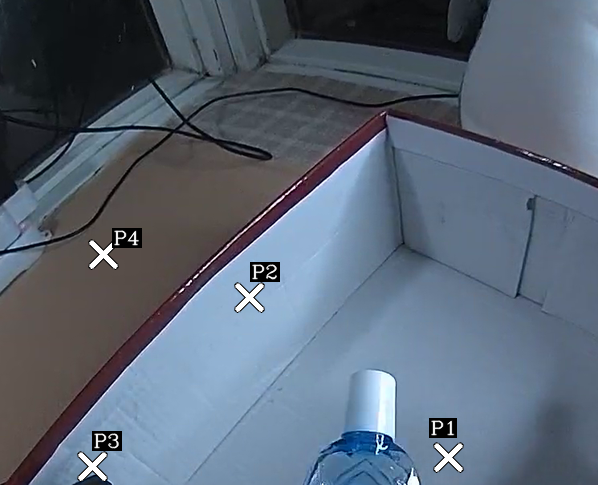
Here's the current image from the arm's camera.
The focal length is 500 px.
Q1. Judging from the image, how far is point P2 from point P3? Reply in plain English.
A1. The distance of point P2 from point P3 is about 0.101 metres.

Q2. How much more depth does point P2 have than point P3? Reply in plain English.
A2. Taking point P3 as the reference, point P2 is farther away by 0.047 metres.

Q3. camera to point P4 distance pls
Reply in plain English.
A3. Judging by eye, point P4 is 0.395 metres from the camera.

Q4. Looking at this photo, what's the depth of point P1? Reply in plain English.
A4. The distance between the lens and point P1 is 0.211 metres.

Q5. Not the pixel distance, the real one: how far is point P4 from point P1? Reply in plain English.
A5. As the crow flies, point P4 to point P1 is 0.313 metres.

